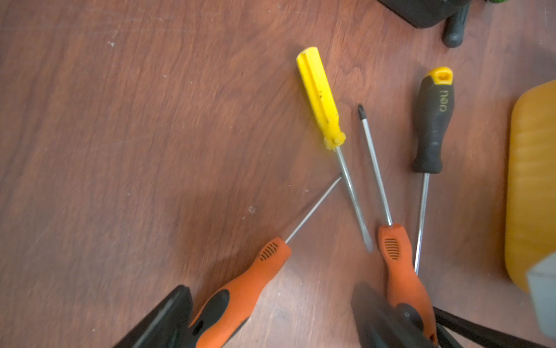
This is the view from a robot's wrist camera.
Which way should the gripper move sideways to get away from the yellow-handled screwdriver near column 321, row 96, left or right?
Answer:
Left
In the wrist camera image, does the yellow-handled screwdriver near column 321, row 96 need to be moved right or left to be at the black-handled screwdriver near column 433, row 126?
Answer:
Right
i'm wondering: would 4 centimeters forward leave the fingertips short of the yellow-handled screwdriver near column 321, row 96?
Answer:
Yes
